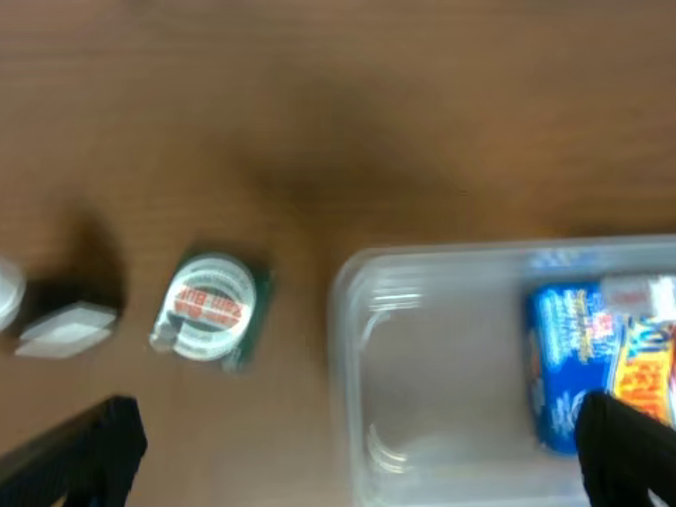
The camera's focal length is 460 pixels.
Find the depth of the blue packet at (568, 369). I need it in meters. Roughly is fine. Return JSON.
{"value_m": 0.27}
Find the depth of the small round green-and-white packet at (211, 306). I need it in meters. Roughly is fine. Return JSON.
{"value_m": 0.29}
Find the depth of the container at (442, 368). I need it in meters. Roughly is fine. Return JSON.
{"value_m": 0.30}
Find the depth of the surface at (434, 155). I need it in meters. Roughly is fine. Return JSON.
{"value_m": 0.34}
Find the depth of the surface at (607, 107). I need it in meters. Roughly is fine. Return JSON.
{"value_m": 0.35}
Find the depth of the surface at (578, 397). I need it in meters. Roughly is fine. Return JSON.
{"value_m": 0.27}
